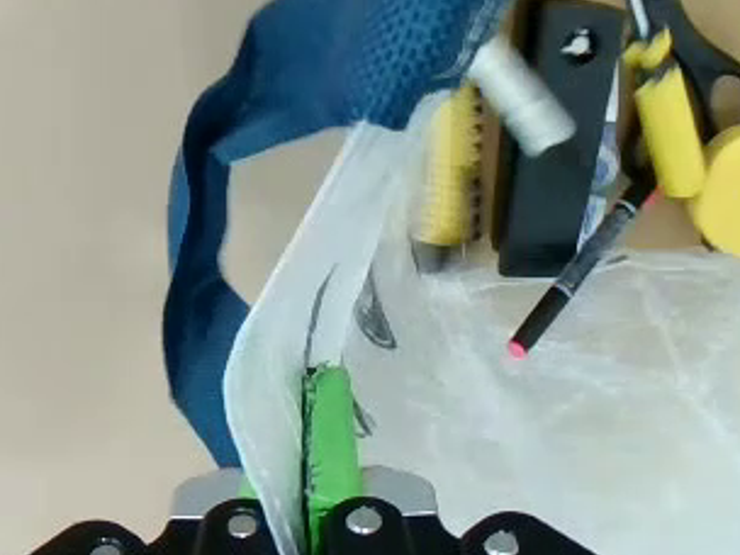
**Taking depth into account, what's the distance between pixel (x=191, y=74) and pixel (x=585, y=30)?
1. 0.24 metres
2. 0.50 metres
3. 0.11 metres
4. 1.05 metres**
3

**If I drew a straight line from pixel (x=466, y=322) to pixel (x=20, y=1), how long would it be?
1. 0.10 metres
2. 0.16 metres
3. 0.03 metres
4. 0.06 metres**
2

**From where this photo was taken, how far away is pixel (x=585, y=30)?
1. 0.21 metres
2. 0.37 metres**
1

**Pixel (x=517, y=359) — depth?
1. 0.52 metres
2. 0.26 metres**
2

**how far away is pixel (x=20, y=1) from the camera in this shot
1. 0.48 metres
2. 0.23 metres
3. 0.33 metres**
2

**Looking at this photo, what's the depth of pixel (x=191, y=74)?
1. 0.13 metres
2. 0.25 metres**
2

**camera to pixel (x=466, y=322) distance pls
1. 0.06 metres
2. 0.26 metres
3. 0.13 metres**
2

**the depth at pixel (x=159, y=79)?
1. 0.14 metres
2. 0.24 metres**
2

